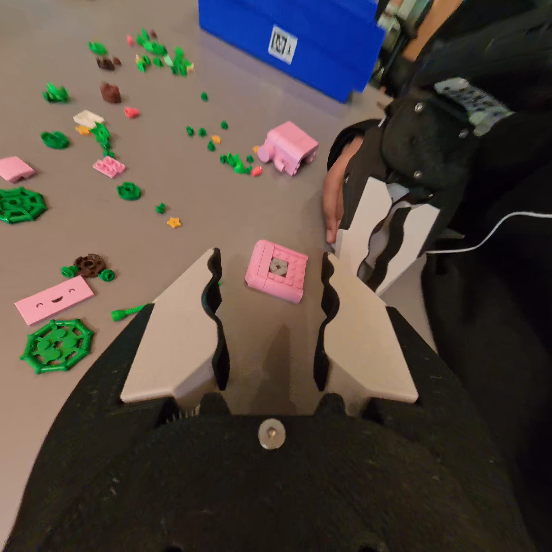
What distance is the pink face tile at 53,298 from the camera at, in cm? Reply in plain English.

Somewhere near 13.5 cm.

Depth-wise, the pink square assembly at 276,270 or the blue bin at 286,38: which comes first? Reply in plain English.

Closer: the pink square assembly

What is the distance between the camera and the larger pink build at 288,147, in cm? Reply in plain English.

About 25.2 cm from the camera.

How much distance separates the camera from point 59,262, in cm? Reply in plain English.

Close to 14.7 cm.

